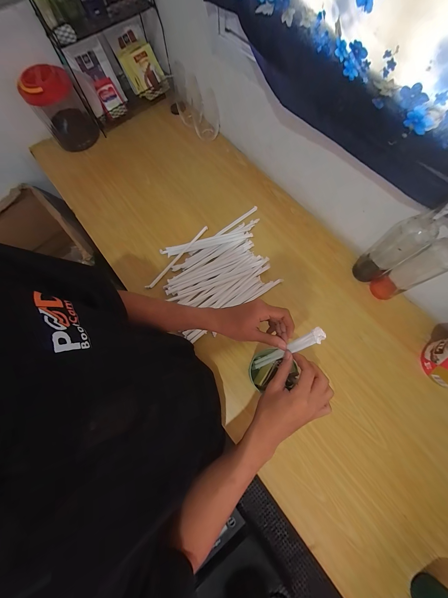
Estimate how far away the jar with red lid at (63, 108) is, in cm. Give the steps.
Edge pixels: (30, 66), (92, 145)
Physical span ≈ 32.0 cm
Apparent span = √((92 - 30)² + (145 - 66)²) = 100 px
Focal length ≈ 220 px
Distance from the camera = focal length × physical span / apparent span = 220 × 32.0 / 100 = 70.4 cm
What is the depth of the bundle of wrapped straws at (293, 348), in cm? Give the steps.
Edge pixels: (254, 369), (324, 332)
Physical span ≈ 14.9 cm
Apparent span = √((324 - 254)² + (369 - 332)²) = 79 px
Distance from the camera = focal length × physical span / apparent span = 220 × 14.9 / 79 = 41.5 cm
